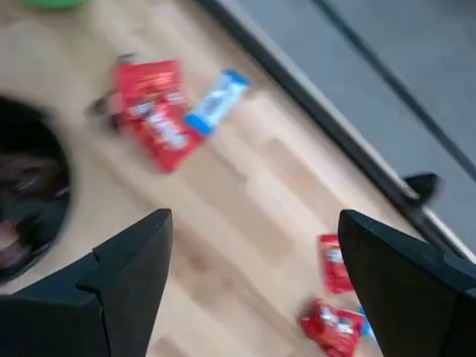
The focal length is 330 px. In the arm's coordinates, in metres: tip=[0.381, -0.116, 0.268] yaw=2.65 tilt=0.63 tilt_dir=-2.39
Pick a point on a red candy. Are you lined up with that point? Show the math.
Red candy: pixel (335, 274)
Where the gripper would land if lowered vertically: (186, 243)
Gap right in the image: about 0.185 m
Gap up in the image: about -0.037 m
Image right, in the arm's axes = (cos(yaw), sin(yaw)) = (cos(2.65), sin(2.65)) = (-0.882, 0.472)
Image up, in the arm's axes = (-sin(yaw), cos(yaw)) = (-0.472, -0.882)
Move = gap right * image right + gap up * image up = 0.185 * (-0.882, 0.472) + (-0.037) * (-0.472, -0.882) = (-0.146, 0.120) m
New position = tip + move = (0.381, -0.116) + (-0.146, 0.120) = (0.235, 0.004) m
Length of the move = sqrt((-0.146)^2 + 0.120^2) = 0.189 m
Lined up (within 0.02 m)? 0.189 >= 0.02, so no
